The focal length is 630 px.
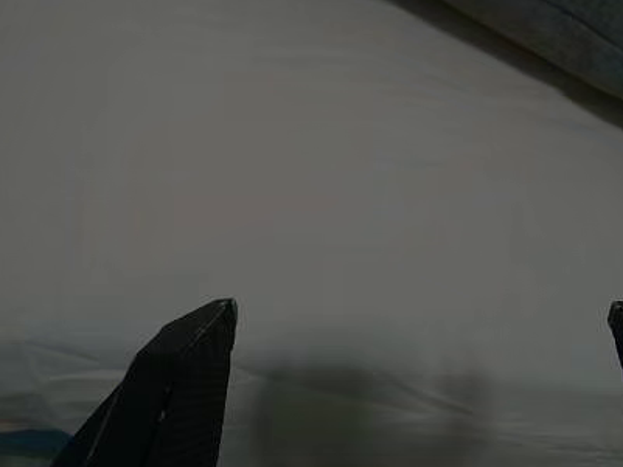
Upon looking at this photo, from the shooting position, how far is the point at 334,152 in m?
0.321

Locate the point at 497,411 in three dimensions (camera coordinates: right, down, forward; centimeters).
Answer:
(8.7, 8.4, 28.5)

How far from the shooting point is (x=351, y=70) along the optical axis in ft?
1.127

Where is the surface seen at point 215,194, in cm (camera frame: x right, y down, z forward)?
(-4.7, -1.9, 31.4)

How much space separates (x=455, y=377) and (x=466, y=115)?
13.7 cm

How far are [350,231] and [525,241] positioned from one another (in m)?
0.085

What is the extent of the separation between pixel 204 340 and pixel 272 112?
250 mm

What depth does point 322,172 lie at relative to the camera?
0.316m

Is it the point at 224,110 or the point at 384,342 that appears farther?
the point at 224,110

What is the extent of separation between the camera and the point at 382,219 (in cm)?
30.3

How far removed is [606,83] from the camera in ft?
0.984

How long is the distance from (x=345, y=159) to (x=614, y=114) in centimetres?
14.7

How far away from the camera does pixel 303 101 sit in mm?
336

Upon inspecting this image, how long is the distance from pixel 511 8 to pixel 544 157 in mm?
76

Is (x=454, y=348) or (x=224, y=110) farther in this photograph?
(x=224, y=110)

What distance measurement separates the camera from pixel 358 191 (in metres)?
0.310

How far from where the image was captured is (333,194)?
0.310m

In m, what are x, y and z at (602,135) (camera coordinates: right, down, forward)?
(0.153, -0.052, 0.315)

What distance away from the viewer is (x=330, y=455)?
1.075ft

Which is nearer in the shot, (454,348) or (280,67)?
(454,348)

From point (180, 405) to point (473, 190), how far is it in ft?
0.810
